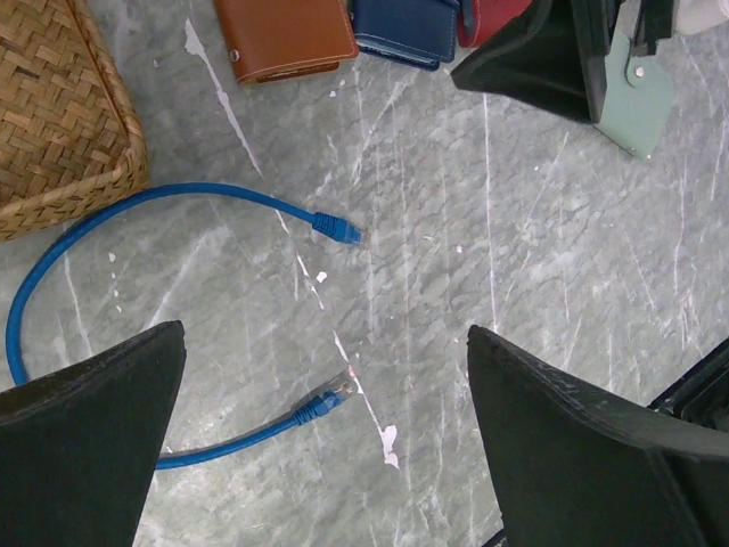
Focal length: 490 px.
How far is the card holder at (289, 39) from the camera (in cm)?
30.7
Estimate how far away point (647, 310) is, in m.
0.45
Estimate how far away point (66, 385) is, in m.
0.09
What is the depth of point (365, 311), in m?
0.34
